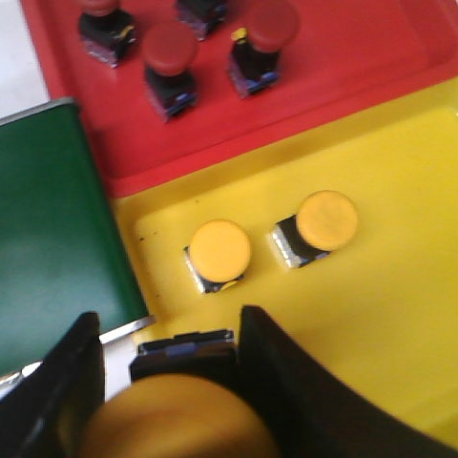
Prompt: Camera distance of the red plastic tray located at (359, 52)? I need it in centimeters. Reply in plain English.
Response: From where the picture was taken, the red plastic tray located at (359, 52) is about 40.1 cm away.

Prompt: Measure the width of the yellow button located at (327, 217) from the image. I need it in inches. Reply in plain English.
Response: The yellow button located at (327, 217) is roughly 1.4 in across.

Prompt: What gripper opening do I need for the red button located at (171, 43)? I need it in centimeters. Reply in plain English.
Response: The breadth of the red button located at (171, 43) is about 3.6 cm.

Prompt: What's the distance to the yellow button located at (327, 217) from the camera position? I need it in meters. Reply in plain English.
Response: The estimated depth of the yellow button located at (327, 217) from the camera is 0.288 m.

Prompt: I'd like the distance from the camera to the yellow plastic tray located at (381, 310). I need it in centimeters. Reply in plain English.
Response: The yellow plastic tray located at (381, 310) appears at a camera distance of 34.9 cm.

